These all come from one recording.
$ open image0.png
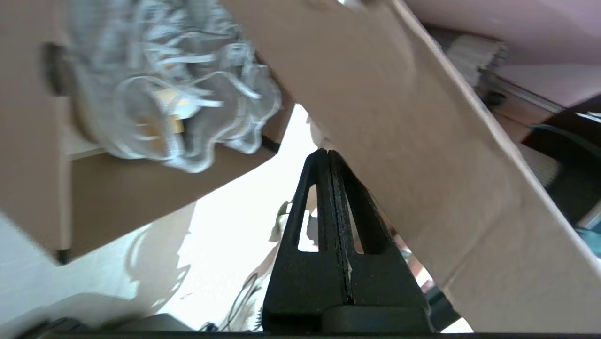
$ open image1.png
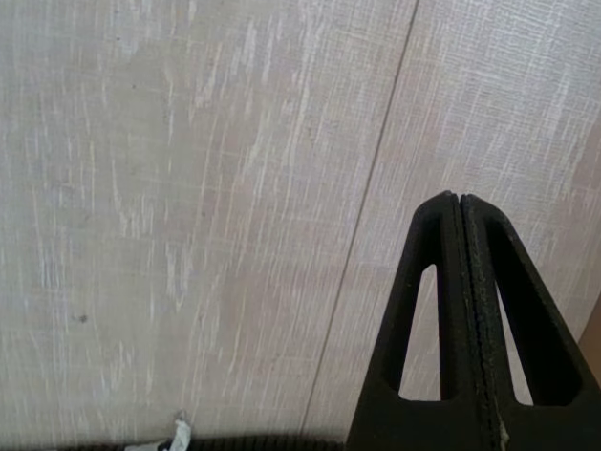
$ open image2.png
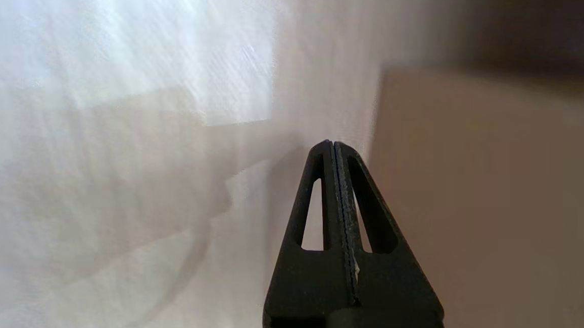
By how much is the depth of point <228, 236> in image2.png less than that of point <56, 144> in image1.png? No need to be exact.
15 centimeters
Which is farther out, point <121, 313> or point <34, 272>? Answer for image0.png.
Point <121, 313>
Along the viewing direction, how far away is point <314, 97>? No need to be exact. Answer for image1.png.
29 centimeters
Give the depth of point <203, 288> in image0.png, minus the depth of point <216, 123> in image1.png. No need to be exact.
53 centimeters
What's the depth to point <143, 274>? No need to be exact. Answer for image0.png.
55 centimeters
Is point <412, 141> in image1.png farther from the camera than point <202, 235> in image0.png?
Nope
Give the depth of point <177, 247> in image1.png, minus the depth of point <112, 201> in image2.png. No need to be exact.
20 centimeters
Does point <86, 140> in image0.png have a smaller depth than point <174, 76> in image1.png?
Nope
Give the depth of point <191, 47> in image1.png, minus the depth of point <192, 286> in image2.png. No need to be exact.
13 centimeters
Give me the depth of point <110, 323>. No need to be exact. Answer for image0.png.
52 centimeters
